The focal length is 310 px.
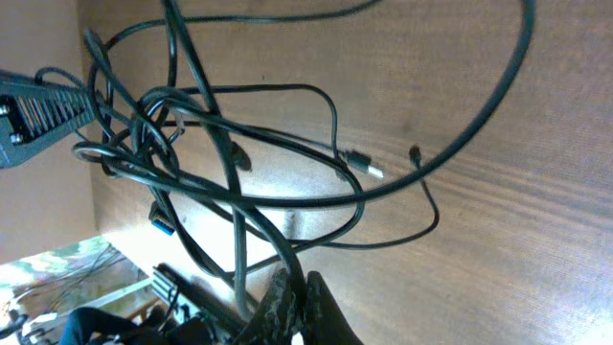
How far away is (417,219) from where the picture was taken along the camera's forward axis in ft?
1.02

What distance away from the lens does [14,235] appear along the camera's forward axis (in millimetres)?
736

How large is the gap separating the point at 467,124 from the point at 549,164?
67 millimetres

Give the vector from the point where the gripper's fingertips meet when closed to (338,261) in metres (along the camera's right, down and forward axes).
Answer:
(0.043, 0.074, 0.284)

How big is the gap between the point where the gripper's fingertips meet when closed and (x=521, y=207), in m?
0.24

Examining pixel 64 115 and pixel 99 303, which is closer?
pixel 64 115

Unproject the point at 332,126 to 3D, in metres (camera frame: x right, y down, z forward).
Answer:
(0.033, -0.052, 0.353)

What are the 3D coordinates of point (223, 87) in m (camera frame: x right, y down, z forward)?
(-0.115, -0.121, 0.446)

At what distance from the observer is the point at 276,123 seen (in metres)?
0.40

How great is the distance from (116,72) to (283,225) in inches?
20.37

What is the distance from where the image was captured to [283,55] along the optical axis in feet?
1.25

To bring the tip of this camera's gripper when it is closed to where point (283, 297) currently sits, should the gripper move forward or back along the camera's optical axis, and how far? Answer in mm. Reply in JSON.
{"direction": "back", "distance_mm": 22}

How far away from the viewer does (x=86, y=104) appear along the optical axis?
247 mm

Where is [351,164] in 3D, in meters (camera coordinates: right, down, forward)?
(0.052, -0.008, 0.345)

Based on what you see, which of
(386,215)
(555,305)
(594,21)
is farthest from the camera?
(386,215)

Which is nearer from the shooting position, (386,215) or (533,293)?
(533,293)

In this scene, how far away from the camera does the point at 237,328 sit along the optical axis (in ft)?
1.69

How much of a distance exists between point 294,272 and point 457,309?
0.927ft

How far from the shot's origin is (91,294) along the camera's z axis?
89.90 inches

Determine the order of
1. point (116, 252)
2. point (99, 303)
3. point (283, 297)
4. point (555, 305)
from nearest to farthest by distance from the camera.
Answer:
point (283, 297)
point (555, 305)
point (99, 303)
point (116, 252)

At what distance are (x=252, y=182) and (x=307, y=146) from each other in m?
0.12

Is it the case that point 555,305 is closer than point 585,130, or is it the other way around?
point 585,130

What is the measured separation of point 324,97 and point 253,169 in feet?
0.51

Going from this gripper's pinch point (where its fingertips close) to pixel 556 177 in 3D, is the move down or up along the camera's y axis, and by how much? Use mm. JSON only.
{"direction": "up", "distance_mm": 30}

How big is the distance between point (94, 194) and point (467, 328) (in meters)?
0.92

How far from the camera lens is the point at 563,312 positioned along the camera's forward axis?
250mm

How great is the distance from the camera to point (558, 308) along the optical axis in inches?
9.88
